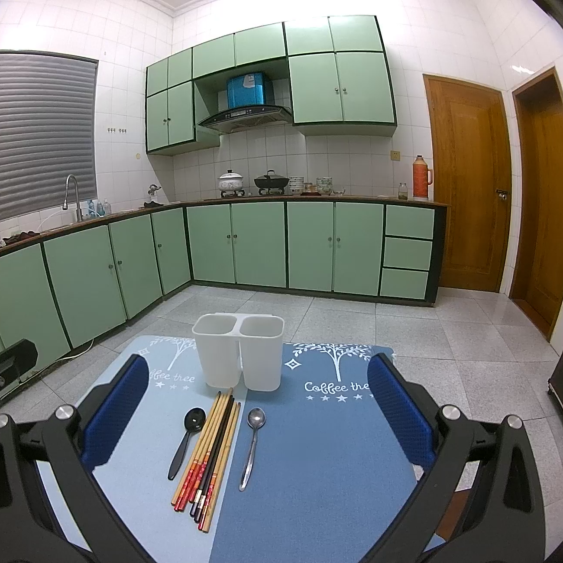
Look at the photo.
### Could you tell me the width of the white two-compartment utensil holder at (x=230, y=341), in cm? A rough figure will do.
14 centimetres.

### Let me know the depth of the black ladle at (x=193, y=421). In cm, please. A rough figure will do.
37 centimetres.

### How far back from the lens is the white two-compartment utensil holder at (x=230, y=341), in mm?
420 millimetres.

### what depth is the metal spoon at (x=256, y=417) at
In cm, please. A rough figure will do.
39 centimetres.

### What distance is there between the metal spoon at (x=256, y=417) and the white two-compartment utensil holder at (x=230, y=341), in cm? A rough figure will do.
13 centimetres.

